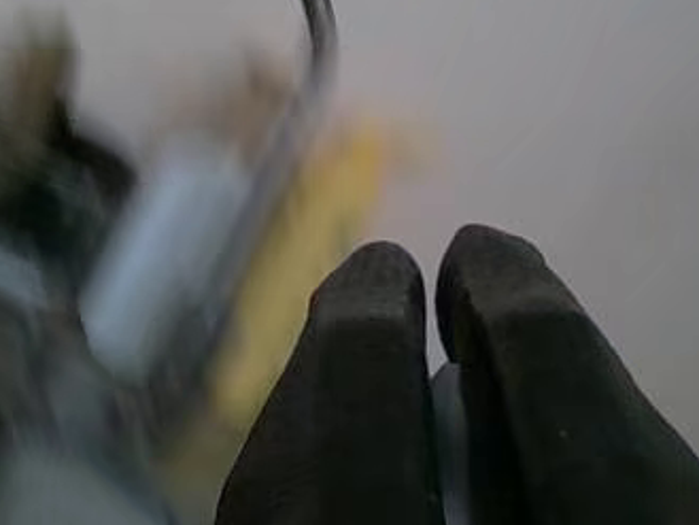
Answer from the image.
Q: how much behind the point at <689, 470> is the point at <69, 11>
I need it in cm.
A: 45
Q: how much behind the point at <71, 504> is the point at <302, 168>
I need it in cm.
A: 15
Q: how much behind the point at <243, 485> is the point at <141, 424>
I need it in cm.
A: 39
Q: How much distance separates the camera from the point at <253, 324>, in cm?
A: 45
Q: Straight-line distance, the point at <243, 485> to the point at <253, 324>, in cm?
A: 39
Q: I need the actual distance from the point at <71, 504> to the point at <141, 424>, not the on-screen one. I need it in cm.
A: 10
